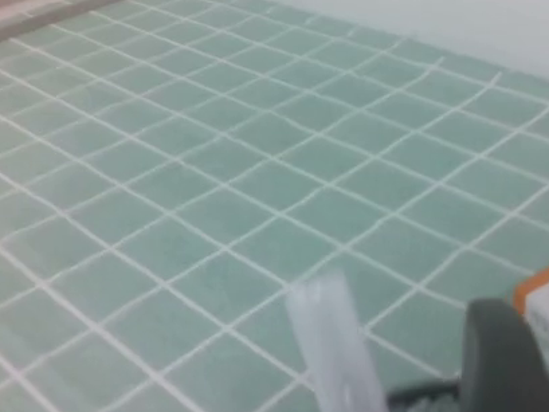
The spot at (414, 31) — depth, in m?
0.676 metres
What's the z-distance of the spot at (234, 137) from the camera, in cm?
56.7 centimetres
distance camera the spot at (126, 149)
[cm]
56.8 centimetres
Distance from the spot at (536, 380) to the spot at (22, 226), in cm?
45.4 centimetres
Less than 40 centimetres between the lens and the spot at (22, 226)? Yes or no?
No
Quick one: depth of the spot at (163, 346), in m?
0.399 metres
